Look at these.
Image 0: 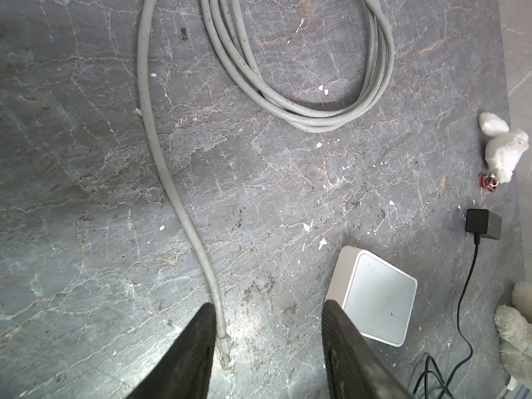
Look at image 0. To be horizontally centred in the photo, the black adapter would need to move left.
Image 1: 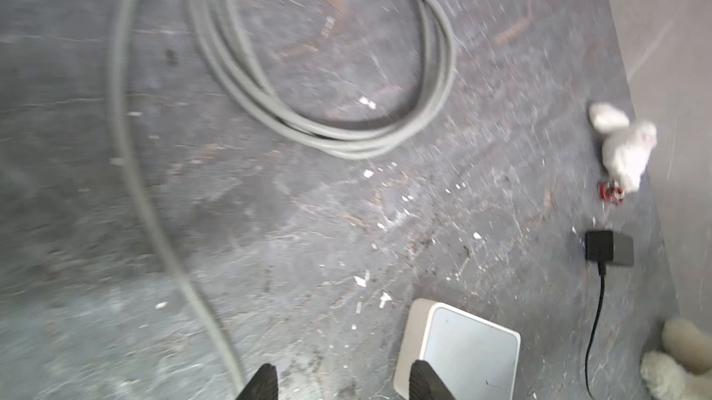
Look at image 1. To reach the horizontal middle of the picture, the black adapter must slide left.
